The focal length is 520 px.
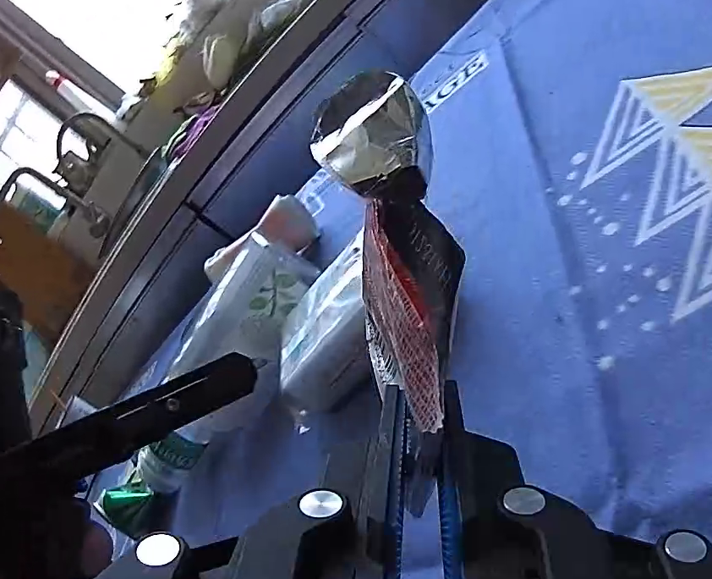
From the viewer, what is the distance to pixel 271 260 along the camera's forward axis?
348mm

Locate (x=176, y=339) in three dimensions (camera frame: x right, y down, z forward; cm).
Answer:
(-26.6, 7.3, 73.8)

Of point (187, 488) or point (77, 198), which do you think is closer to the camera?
point (187, 488)

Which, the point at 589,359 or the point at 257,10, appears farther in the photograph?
the point at 257,10

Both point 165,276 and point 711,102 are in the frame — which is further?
point 165,276

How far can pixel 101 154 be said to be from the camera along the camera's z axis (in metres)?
1.32

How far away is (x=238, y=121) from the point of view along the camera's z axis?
79.0 centimetres

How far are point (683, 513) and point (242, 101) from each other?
0.80 metres

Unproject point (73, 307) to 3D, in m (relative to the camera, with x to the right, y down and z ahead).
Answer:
(-0.852, 0.058, 1.411)

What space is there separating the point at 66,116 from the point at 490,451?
5.163ft

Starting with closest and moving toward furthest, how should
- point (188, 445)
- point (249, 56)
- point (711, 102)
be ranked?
point (711, 102), point (188, 445), point (249, 56)

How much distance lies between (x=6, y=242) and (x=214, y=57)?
0.83m

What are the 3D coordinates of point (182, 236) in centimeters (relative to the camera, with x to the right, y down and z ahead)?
(-29.8, -8.8, 85.8)

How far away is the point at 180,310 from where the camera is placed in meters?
0.92

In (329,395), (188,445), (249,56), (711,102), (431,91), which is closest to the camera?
(711,102)

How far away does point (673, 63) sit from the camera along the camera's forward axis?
0.21m

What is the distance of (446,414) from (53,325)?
163.5cm

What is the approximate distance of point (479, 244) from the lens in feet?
0.91

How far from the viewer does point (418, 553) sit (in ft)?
0.66

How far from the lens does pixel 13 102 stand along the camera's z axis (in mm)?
1325

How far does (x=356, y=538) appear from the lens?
7.8cm

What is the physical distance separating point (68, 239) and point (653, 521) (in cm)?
154.5

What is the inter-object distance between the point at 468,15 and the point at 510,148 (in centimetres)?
60.4
